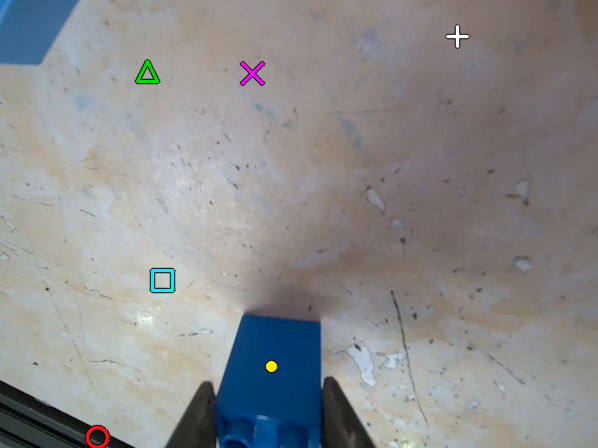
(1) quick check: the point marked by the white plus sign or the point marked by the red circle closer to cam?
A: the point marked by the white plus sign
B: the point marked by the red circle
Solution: A
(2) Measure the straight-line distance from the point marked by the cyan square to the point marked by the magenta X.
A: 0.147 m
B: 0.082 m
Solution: B
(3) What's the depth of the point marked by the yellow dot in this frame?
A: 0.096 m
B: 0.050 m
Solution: A
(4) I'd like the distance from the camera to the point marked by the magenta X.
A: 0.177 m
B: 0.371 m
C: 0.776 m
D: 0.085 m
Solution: D
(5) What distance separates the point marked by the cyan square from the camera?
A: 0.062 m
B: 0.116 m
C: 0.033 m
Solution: B
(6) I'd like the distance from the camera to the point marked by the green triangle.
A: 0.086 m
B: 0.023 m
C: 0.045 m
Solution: A
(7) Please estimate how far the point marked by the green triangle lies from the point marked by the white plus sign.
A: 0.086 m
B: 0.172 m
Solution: A
